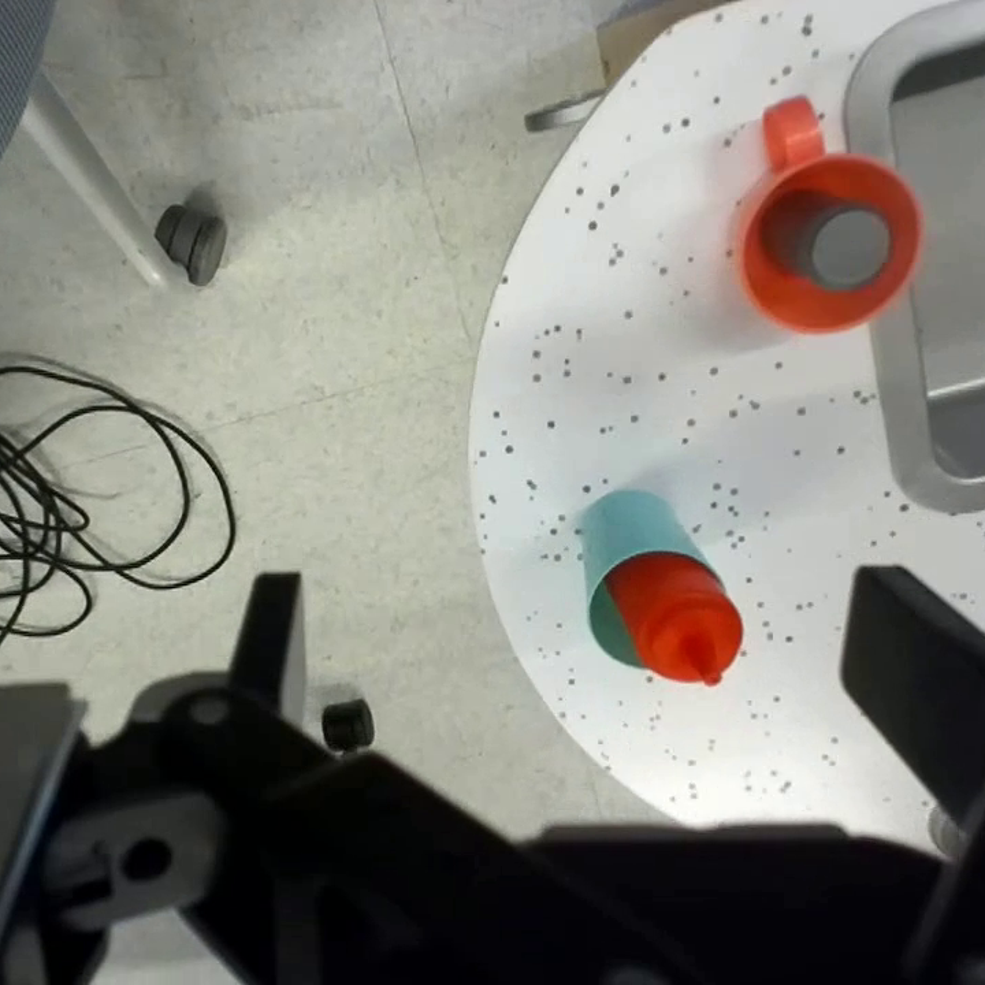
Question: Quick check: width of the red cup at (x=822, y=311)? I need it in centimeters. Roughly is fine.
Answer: Around 6 centimeters

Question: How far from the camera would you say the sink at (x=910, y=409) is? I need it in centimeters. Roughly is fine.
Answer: Around 38 centimeters

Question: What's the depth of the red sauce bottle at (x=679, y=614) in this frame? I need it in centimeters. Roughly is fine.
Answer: Around 32 centimeters

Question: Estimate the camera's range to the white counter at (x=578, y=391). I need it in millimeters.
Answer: Around 387 millimeters

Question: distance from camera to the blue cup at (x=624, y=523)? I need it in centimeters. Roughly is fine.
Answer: Around 37 centimeters

